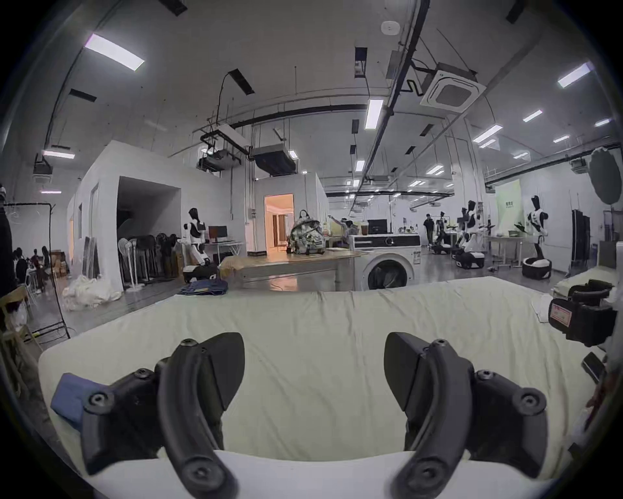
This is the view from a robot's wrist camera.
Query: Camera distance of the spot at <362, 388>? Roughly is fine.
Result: 0.31 m, roughly.
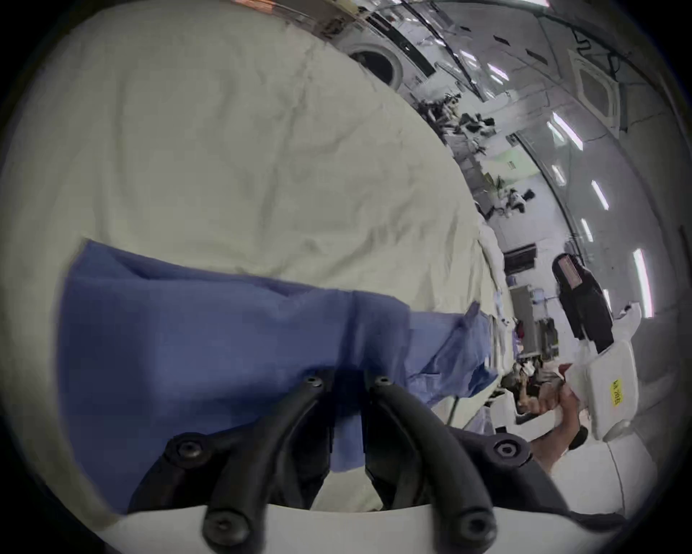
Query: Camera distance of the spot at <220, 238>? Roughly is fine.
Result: 0.10 m, roughly.
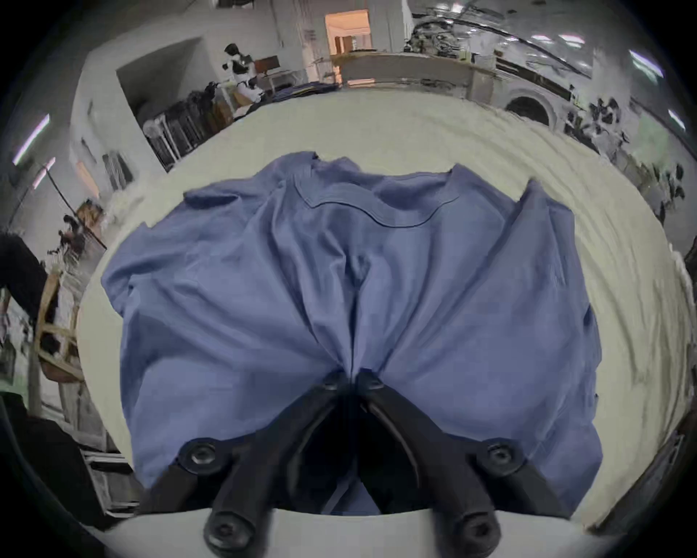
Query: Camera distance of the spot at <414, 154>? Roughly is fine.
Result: 0.21 m, roughly.
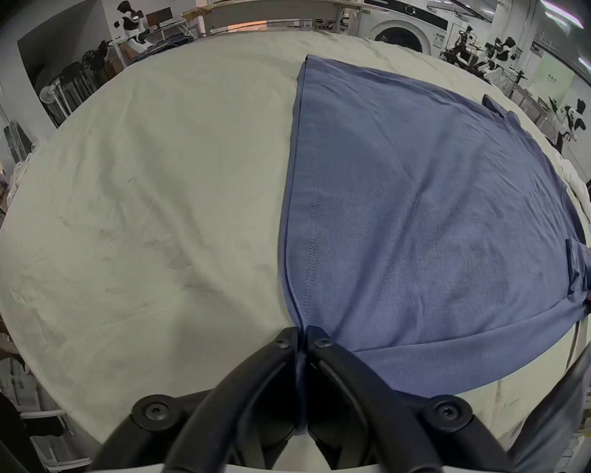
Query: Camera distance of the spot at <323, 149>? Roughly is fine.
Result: 0.18 m, roughly.
